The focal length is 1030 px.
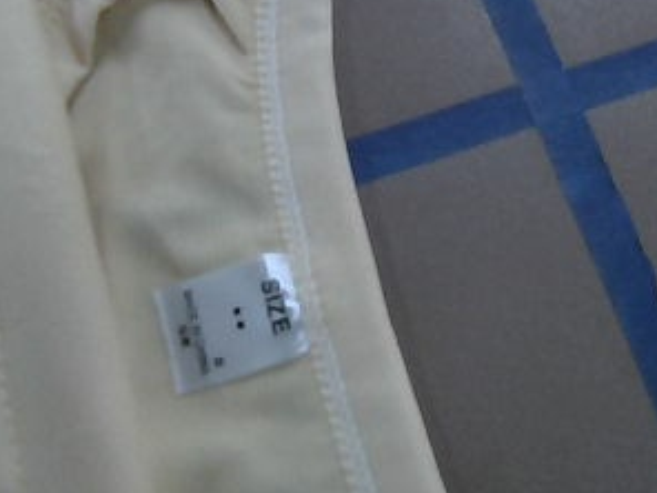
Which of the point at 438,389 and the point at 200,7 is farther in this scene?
the point at 200,7

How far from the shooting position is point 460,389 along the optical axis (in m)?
0.181

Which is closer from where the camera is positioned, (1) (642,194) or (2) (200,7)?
(1) (642,194)

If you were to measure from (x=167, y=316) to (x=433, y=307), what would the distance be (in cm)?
4.9

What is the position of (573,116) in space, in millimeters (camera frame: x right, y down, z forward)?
(48, -25, 197)

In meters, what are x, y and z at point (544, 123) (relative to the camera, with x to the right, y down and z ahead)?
(0.042, -0.024, 0.197)

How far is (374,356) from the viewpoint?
0.592ft

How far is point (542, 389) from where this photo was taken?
7.05 inches

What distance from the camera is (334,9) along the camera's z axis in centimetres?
21.3

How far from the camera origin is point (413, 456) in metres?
0.173

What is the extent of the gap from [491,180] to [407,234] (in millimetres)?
19

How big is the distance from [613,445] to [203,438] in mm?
72

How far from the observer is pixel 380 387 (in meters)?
0.178

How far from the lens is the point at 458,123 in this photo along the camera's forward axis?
200 millimetres

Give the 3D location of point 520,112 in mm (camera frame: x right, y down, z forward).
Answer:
(38, -26, 199)

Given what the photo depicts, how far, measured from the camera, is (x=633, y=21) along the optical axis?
0.665 feet

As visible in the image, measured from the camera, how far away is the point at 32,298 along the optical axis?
0.593 feet

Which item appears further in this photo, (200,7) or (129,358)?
(200,7)

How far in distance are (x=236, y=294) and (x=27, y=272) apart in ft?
0.119

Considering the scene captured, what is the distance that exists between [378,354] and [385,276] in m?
0.017
